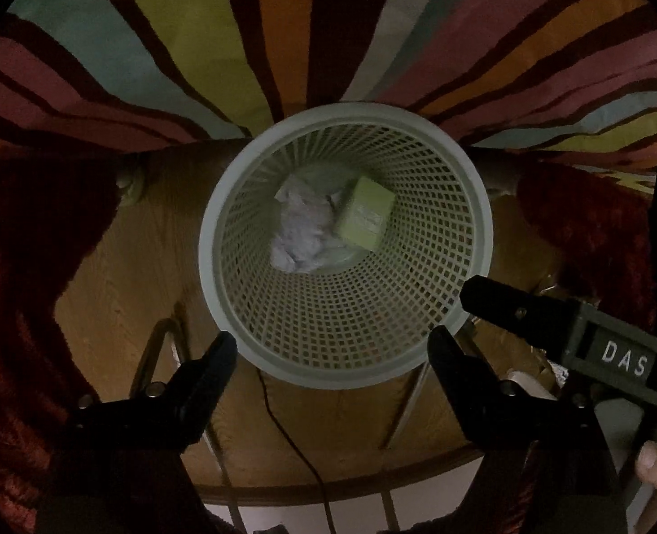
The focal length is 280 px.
Prompt: For this image, determine the depth of the spot at (501, 256). Answer in millimetres.
Response: 512

Prompt: Find the depth of the spot at (397, 416). Answer in millimetres.
Response: 615

Prompt: From this vantage point, how far off is the spot at (498, 343), in millimetres?
Response: 583

Prompt: Depth estimate for the spot at (443, 175), please. Answer in millimetres.
Response: 228

